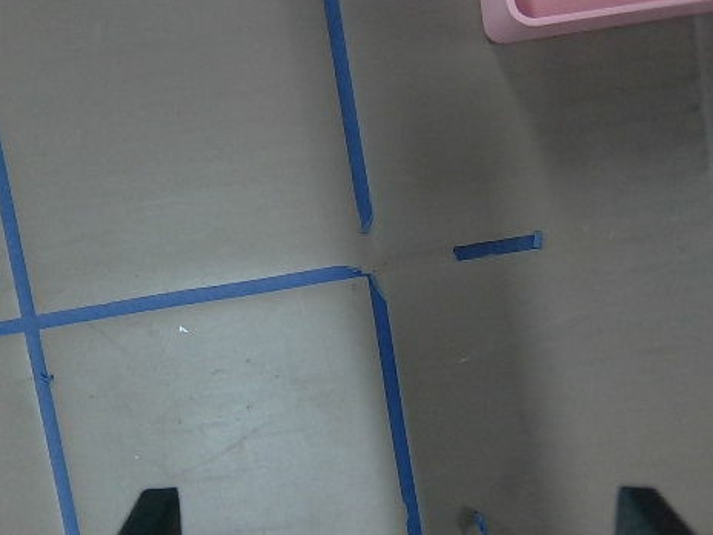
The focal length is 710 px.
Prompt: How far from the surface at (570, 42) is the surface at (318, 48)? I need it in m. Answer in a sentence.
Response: In the real scene, the surface at (318, 48) and the surface at (570, 42) are separated by 0.168 m, point to point.

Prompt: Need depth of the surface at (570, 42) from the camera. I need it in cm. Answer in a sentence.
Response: In camera coordinates, the surface at (570, 42) has a depth of 47.2 cm.

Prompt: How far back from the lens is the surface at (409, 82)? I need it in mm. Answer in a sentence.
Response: The depth of the surface at (409, 82) is 474 mm.

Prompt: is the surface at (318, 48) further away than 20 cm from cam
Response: yep

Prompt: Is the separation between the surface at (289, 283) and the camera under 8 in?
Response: nope

